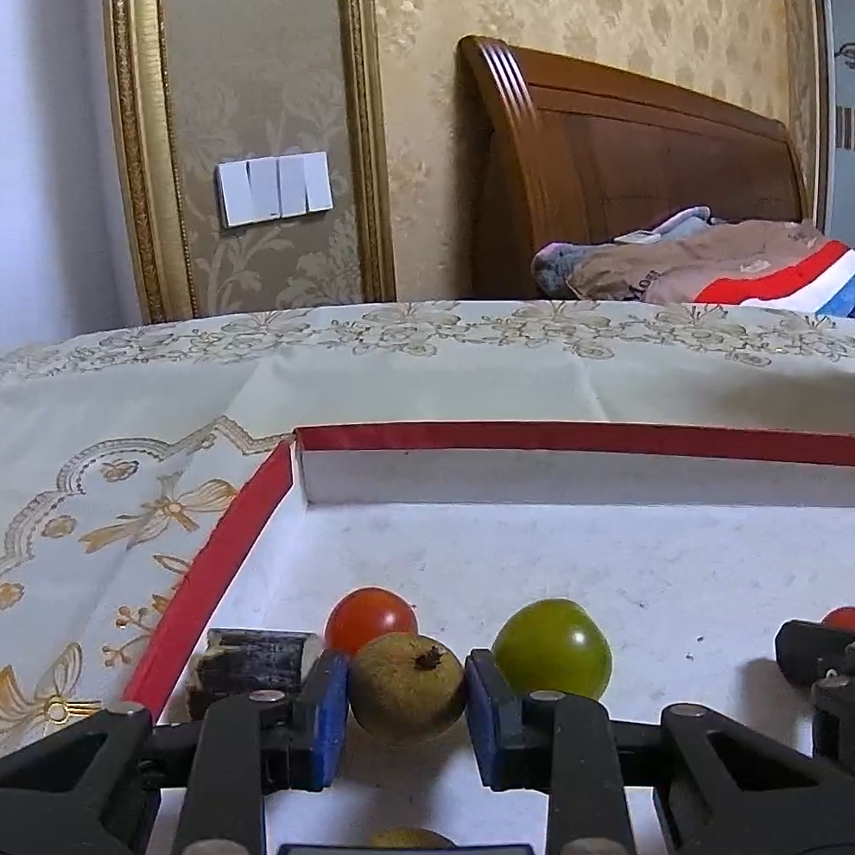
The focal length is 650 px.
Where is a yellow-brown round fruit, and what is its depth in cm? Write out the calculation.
Pixel: (404, 678)
Opposite edges: (407, 634), (407, 744)
Size in pixels = 744 - 634 = 110 px
Physical size ~ 2.5 cm
Depth = focal length * physical size / size in pixels = 650 * 2.5 / 110 = 14.8 cm
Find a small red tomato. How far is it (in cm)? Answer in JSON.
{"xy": [851, 616], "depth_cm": 15.6}
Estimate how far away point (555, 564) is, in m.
0.226
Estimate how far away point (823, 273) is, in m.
1.200
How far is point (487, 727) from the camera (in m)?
0.111
